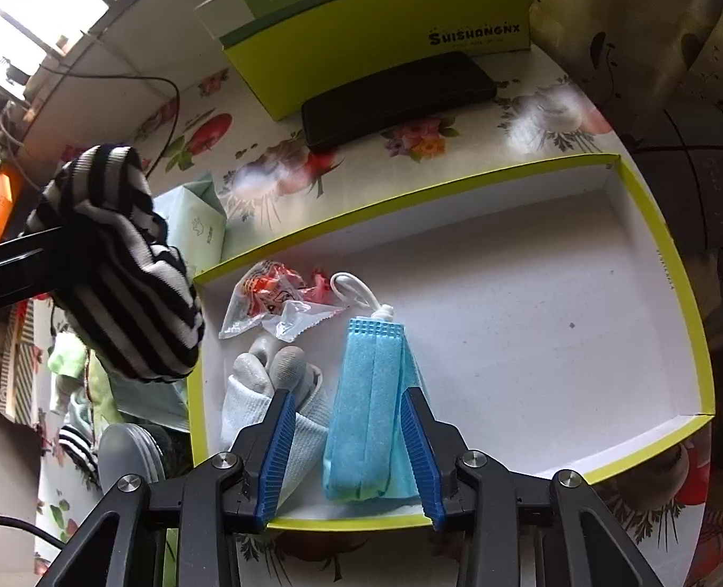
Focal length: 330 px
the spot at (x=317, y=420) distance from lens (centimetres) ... 15.0
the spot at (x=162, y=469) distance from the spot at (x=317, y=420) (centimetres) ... 9.8
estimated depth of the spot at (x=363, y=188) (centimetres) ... 21.8
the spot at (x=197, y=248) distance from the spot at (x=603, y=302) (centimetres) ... 25.6
